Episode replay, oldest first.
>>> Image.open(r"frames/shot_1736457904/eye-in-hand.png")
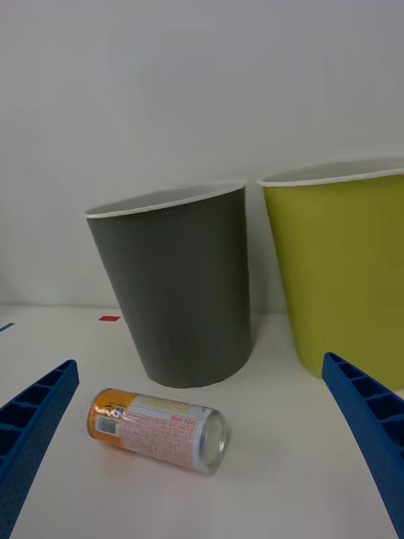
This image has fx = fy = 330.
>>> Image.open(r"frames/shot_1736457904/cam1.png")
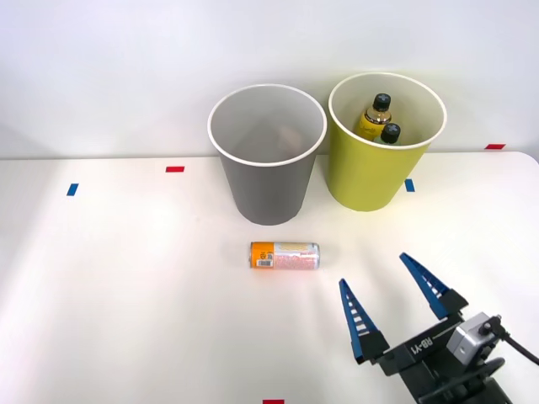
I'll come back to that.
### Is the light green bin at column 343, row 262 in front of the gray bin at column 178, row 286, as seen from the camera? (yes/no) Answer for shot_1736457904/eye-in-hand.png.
Yes

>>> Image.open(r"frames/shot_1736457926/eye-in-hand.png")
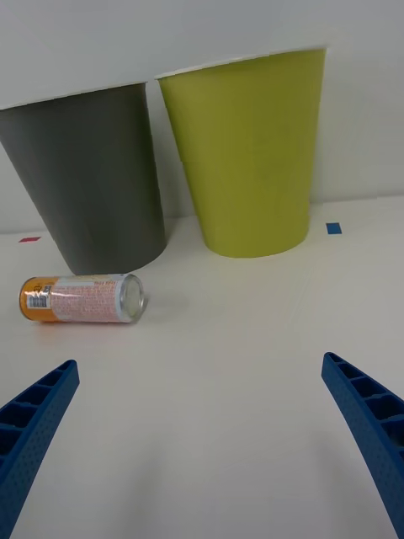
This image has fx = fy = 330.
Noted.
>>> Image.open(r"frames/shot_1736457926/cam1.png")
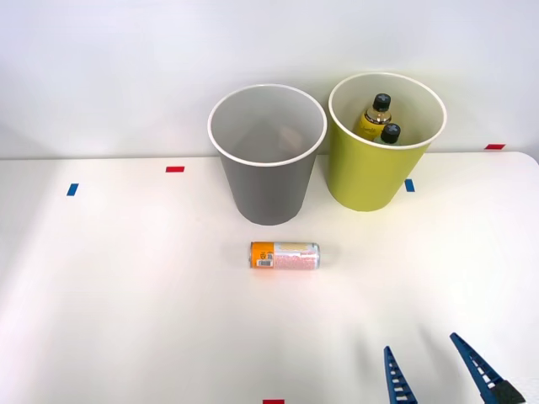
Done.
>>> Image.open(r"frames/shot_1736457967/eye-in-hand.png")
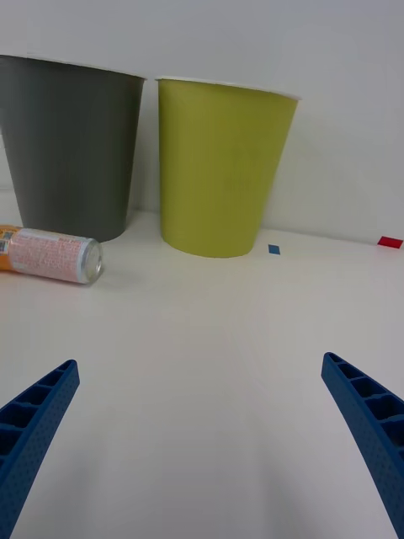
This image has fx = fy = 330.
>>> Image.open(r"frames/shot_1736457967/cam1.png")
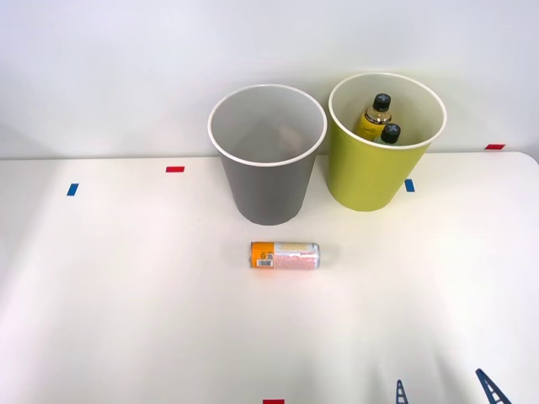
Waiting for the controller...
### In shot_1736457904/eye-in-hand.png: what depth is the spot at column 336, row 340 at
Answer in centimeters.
34.3 centimeters

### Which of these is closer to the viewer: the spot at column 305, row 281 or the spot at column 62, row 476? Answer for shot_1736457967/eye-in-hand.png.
The spot at column 62, row 476

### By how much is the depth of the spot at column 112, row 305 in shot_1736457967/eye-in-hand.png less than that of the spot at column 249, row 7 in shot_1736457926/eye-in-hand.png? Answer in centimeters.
7.1 centimeters

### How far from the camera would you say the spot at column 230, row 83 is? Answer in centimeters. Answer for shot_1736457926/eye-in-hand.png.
32.5 centimeters

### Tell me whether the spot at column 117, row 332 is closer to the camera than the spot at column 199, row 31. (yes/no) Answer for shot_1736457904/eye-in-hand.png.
No

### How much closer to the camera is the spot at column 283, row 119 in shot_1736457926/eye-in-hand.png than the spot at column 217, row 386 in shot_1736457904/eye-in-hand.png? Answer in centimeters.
5.7 centimeters

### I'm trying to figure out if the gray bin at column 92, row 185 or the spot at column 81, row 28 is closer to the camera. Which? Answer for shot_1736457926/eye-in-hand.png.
The gray bin at column 92, row 185

